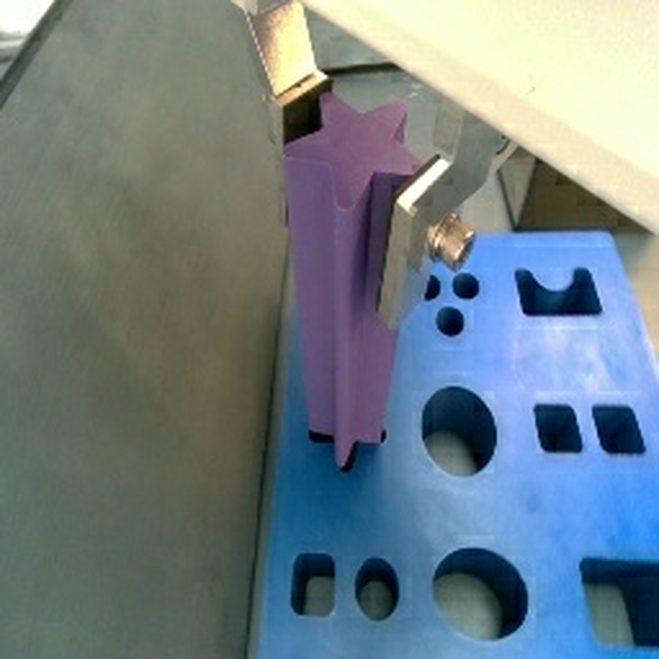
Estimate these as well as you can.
1. What margin of depth does pixel (x=353, y=52) have over pixel (x=148, y=464)?
about 26.4 cm
2. Pixel (x=73, y=207): less than 19 cm from camera?
no
3. How far are pixel (x=353, y=52) and pixel (x=148, y=464) from each other?
about 43.5 cm
4. Pixel (x=220, y=186) farther than pixel (x=240, y=462) by?
about 6.2 cm
5. Give me the range from the camera to pixel (x=547, y=374).
about 24.6 cm
